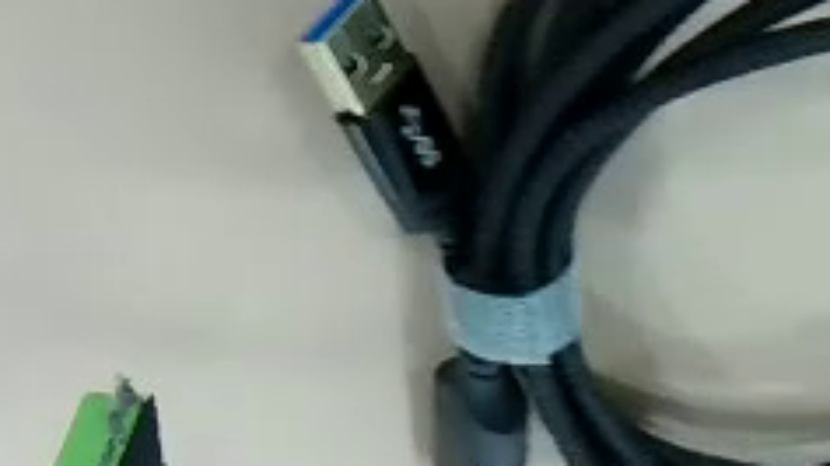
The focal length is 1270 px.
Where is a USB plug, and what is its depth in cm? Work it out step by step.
Pixel: (383, 106)
Opposite edges: (330, 9), (444, 206)
Size in the image = √((444 − 330)² + (206 − 9)²) = 228 px
Real size ≈ 3.1 cm
Depth = focal length × real size / size in the image = 1270 × 3.1 / 228 = 17.3 cm
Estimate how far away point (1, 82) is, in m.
0.168
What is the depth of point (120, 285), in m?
0.186
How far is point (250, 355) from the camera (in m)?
0.194
